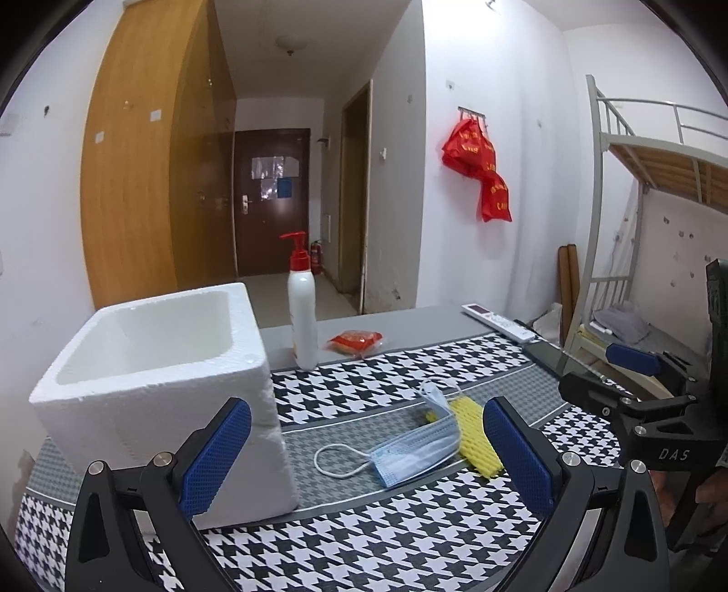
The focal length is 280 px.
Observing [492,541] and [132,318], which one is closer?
[492,541]

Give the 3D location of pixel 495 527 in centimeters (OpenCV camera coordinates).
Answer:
(11.5, 18.8, 17.8)

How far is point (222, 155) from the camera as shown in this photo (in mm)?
2277

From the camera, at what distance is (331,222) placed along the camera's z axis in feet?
10.197

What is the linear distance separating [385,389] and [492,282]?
1.571 m

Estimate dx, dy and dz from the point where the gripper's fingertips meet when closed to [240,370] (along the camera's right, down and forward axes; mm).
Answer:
(-65, -7, 2)

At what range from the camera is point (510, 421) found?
0.287 feet

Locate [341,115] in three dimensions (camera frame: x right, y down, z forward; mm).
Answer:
(-257, -2060, 2333)

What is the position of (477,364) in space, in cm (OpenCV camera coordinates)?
(18.5, 7.9, 43.4)

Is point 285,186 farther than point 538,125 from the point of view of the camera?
Yes

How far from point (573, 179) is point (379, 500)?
8.398 ft

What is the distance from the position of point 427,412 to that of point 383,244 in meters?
1.657

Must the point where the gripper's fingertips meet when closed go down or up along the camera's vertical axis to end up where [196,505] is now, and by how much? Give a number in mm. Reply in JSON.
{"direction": "down", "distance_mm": 22}

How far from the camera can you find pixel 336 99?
2.481m

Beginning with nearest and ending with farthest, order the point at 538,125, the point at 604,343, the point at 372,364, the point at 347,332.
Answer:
the point at 372,364 → the point at 347,332 → the point at 604,343 → the point at 538,125

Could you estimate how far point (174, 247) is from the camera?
113.6 cm

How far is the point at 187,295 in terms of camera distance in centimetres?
24.0

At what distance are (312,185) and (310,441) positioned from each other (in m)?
3.785

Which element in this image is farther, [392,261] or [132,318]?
[392,261]

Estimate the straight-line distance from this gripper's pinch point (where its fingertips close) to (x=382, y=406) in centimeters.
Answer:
22.7

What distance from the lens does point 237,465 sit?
5.96 inches

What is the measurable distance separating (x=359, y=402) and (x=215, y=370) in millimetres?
247

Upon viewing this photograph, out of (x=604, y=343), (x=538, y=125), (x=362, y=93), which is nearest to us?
(x=604, y=343)

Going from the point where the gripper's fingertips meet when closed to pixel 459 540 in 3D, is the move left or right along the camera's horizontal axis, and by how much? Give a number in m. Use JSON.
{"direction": "right", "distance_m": 0.079}

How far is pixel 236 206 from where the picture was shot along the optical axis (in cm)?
323.1

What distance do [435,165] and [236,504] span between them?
151.1 centimetres

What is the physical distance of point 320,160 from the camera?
336.4 cm
